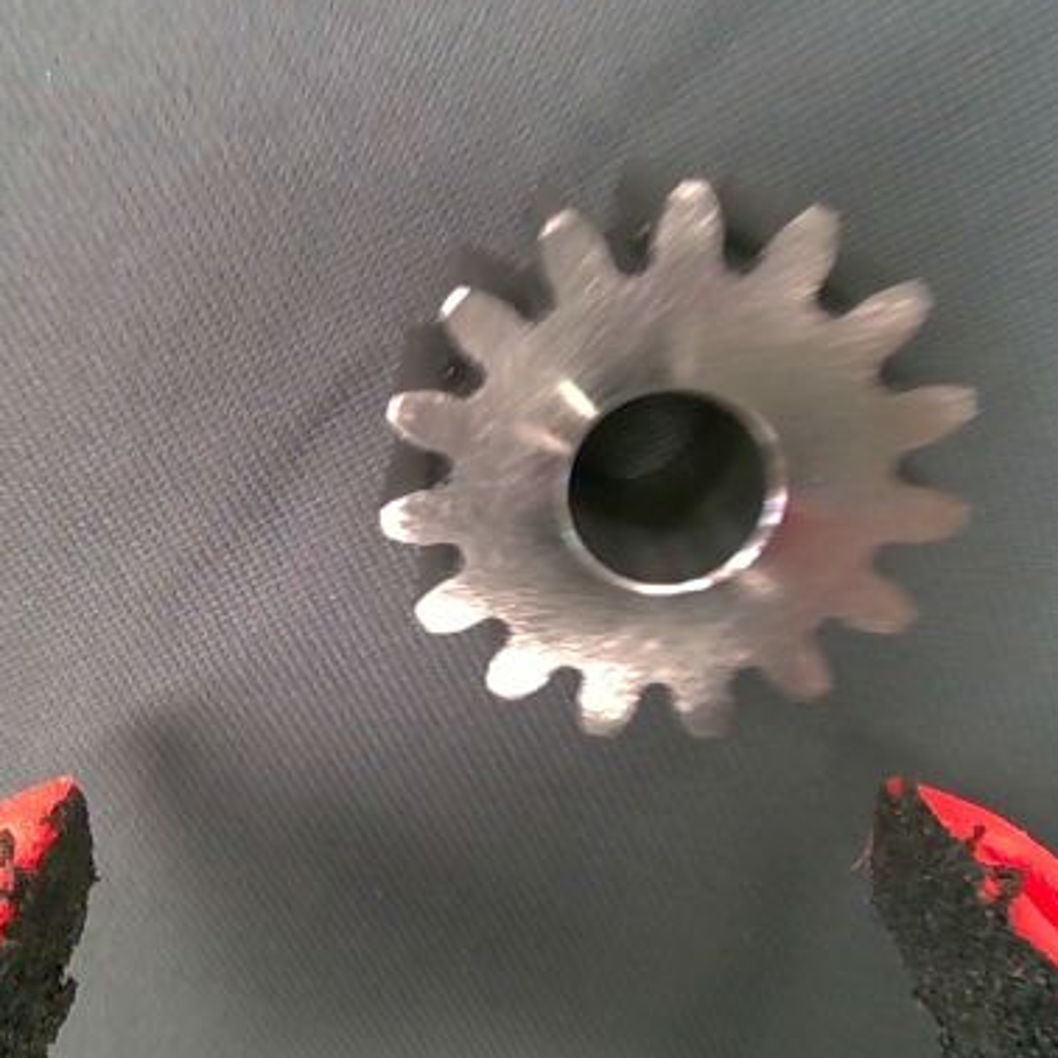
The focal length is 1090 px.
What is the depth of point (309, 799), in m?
0.119
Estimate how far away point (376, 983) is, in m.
0.129
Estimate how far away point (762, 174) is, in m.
0.092
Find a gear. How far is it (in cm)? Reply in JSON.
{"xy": [675, 558], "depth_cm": 8.7}
